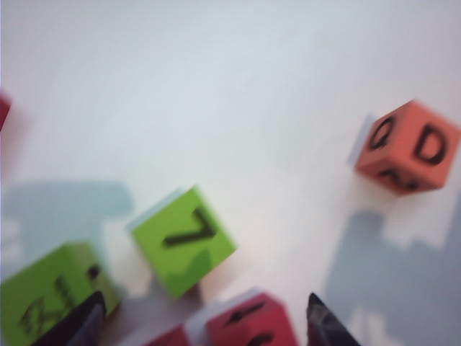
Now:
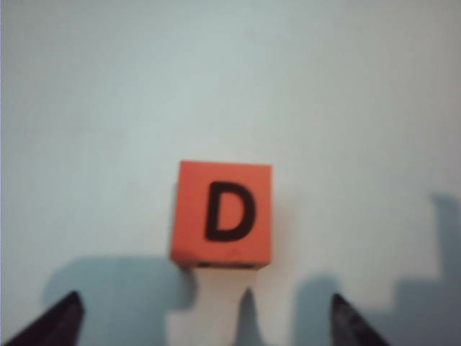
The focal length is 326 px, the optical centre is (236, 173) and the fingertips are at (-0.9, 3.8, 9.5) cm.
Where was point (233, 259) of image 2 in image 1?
[424, 177]
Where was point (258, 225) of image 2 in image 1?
[444, 161]
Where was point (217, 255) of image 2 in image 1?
[415, 171]
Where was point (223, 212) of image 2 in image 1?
[426, 145]
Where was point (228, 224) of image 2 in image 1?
[427, 154]
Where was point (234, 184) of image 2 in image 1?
[438, 130]
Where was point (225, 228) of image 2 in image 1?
[424, 156]
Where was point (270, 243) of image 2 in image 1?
[447, 176]
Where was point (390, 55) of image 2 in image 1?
out of view
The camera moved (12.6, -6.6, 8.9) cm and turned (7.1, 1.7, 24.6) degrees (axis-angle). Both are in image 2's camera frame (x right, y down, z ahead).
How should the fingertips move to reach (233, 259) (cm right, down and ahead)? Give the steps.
In image 1: (424, 177)
Lens distortion: small
Without the rotation = (424, 177) rotated by (-7.1, -1.7, -24.6) degrees = (404, 141)
Shift in x = 404 - 233 = 171 px
Pixels from centre = 404 - 236 = 168 px
Depth = (focal length * move right - pixels from centre * move ahead) / shift = (326 * 12.6 - 168 * 8.9) / 171 = (4107.6 - 1495.2) / 171 = 2612.4 / 171 = 15.3 cm
Right of the camera = (x - centre x) * depth / focal length = (233 - 236) * 15.3 / 326 = -0.1 cm
Down from the camera = (y - centre y) * depth / focal length = (259 - 173) * 15.3 / 326 = 4.0 cm
From the fingertips = (right, down, depth) - fingertips = (-0.1, 4.0, 15.3) - (-0.9, 3.8, 9.5) = (0.8, 0.2, 5.8) cm
If I closed now, would that point be between the fingertips? no
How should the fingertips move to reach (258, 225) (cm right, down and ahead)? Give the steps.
In image 1: (444, 161)
Lens distortion: small
Without the rotation = (444, 161) rotated by (-7.1, -1.7, -24.6) degrees = (414, 119)
Shift in x = 414 - 258 = 156 px
Pixels from centre = 414 - 236 = 178 px
Depth = (focal length * move right - pixels from centre * move ahead) / shift = (326 * 12.6 - 178 * 8.9) / 156 = (4107.6 - 1584.2) / 156 = 2523.4 / 156 = 16.2 cm
Right of the camera = (x - centre x) * depth / focal length = (258 - 236) * 16.2 / 326 = 1.1 cm
Down from the camera = (y - centre y) * depth / focal length = (225 - 173) * 16.2 / 326 = 2.6 cm
From the fingertips = (right, down, depth) - fingertips = (1.1, 2.6, 16.2) - (-0.9, 3.8, 9.5) = (2.0, -1.2, 6.7) cm
If I closed now, would that point be between the fingertips? no
